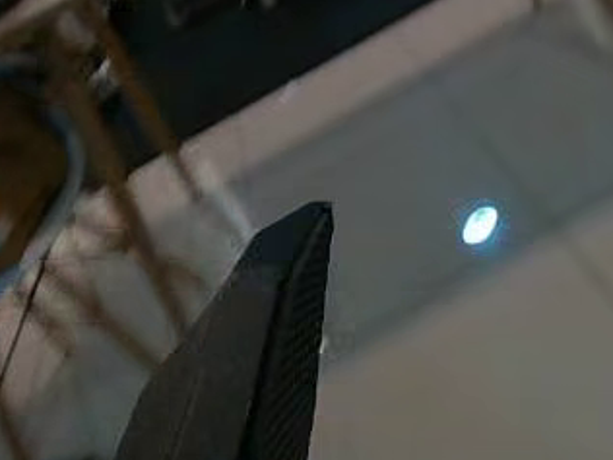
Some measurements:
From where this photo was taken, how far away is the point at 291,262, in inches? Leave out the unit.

3.7

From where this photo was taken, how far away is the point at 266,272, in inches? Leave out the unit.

3.6

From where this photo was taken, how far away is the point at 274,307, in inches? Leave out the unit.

3.4

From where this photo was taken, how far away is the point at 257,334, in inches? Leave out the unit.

3.3

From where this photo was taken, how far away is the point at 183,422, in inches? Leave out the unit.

3.0

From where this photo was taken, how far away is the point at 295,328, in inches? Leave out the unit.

3.5

